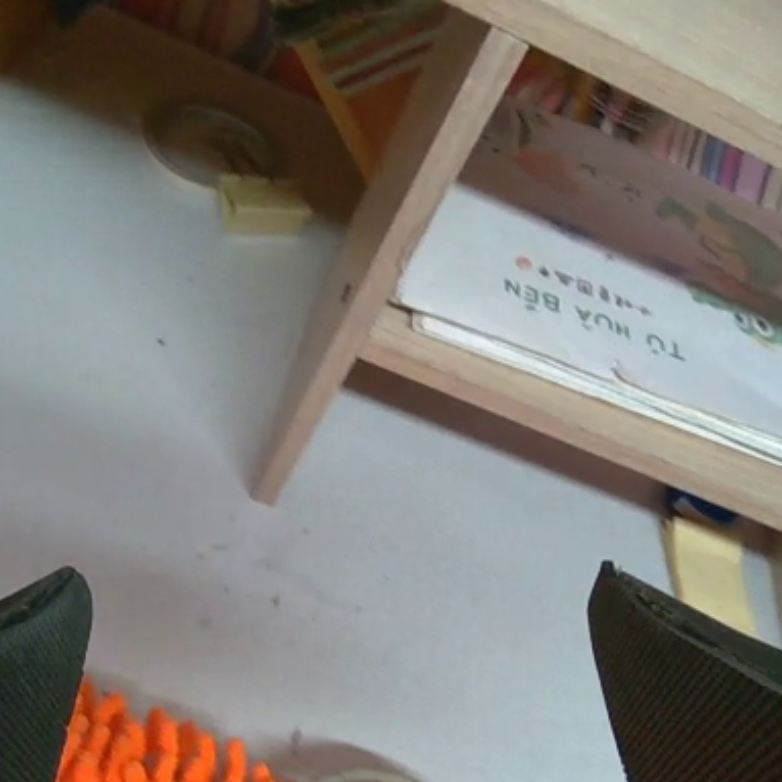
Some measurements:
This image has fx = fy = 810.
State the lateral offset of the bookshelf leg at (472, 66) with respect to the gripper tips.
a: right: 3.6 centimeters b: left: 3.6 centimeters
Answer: a
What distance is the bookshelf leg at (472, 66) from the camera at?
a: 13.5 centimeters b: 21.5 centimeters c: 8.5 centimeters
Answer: b
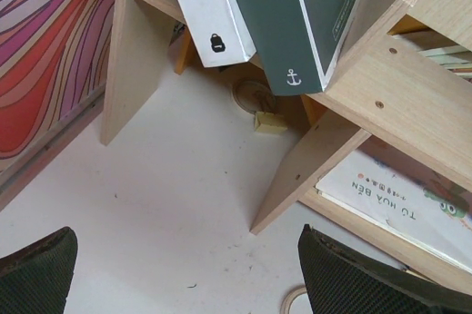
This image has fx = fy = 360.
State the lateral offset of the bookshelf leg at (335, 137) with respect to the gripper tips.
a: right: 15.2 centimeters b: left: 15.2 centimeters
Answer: a
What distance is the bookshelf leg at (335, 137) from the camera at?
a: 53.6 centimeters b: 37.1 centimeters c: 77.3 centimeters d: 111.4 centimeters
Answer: b
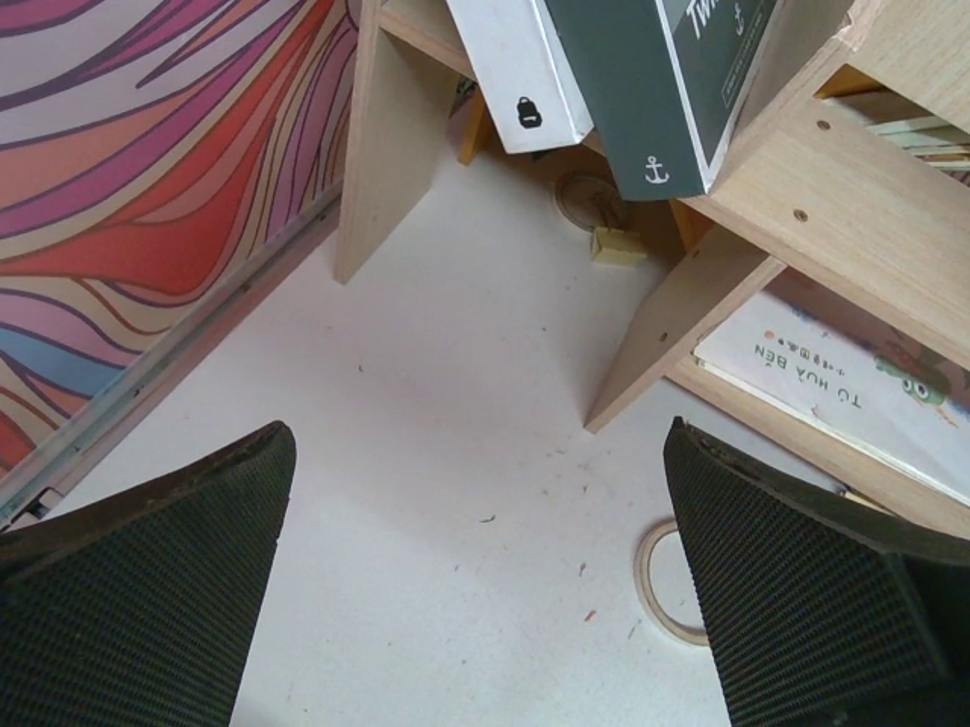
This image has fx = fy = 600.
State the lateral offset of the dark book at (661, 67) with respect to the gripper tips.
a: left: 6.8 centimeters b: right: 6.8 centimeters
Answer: b
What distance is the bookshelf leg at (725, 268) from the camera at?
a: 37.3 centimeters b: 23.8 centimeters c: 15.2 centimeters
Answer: a
